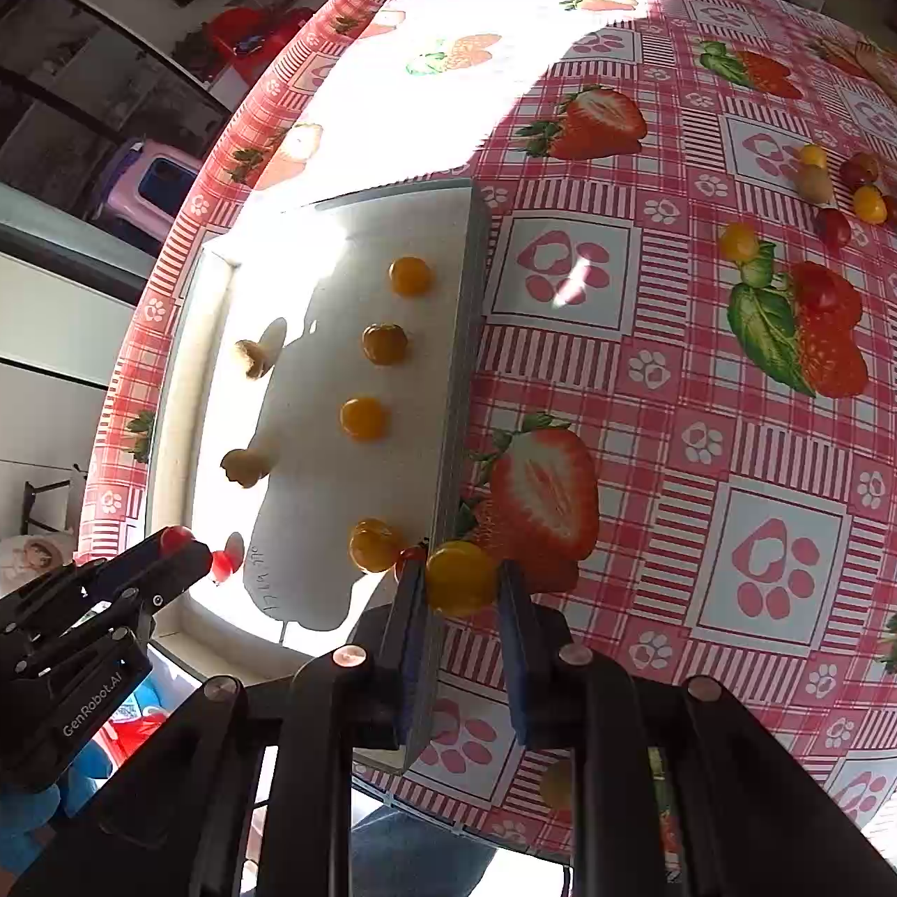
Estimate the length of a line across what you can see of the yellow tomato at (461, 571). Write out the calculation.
True span ≈ 2.3 cm
Opposite edges: (461, 540), (461, 619)
Span in the image = 619 − 540 = 79 px
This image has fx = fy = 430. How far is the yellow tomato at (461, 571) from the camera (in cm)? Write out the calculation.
Depth = focal length × true span / span in the image = 430 × 2.3 / 79 = 12.5 cm
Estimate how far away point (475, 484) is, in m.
0.197
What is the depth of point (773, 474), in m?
0.152
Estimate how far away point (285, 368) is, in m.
0.238
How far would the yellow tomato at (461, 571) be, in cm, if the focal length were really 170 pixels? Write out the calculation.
Depth = focal length × true span / span in the image = 170 × 2.3 / 79 = 4.9 cm
